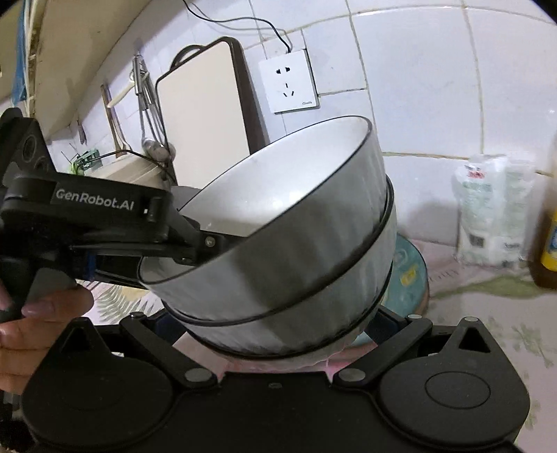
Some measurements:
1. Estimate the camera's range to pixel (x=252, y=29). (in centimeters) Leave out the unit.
31.2
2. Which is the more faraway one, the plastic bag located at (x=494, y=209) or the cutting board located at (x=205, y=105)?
cutting board
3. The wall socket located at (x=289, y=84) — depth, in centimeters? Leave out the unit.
33.9
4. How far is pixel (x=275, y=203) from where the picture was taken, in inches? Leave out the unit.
6.4
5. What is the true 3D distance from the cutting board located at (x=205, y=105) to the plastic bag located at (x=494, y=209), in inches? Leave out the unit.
19.4
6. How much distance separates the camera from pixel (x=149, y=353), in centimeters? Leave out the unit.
6.4
